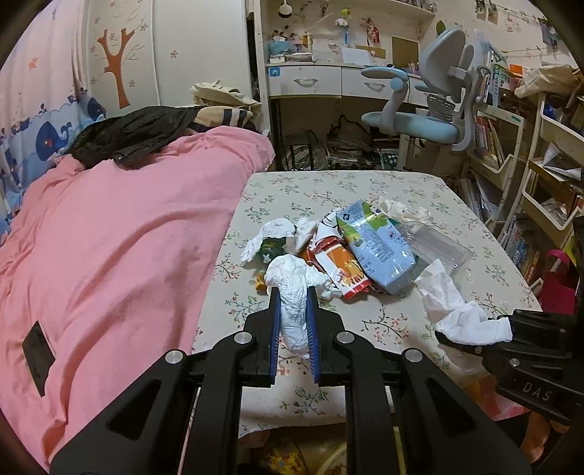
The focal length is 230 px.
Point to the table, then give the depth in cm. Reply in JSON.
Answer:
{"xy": [365, 186], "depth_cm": 47.5}

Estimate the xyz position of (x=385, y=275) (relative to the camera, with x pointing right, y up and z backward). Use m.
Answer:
(0.104, -0.041, -0.229)

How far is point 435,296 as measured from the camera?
13.2 cm

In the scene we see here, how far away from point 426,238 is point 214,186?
400mm

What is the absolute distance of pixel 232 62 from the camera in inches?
36.32

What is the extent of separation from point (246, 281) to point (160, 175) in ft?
1.161

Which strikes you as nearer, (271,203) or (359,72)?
(271,203)

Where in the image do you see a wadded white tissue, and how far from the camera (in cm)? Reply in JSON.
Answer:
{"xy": [292, 278], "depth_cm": 12.5}

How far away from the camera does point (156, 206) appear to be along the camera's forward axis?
319 mm

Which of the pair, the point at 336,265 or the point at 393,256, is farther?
the point at 336,265

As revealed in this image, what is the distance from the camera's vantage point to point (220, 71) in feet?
3.113

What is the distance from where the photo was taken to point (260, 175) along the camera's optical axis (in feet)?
1.736

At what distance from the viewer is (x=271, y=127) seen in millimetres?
1167

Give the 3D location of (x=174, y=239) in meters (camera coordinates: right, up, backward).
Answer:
(-0.161, -0.002, -0.283)

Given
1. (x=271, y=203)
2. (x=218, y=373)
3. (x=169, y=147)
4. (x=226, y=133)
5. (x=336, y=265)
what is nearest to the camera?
(x=218, y=373)

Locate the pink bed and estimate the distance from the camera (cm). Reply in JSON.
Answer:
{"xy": [128, 219], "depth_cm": 27.8}

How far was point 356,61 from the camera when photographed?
1251mm

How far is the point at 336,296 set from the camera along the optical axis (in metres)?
0.252

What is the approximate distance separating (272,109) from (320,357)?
4.664 feet

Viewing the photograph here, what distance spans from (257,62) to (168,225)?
1101mm
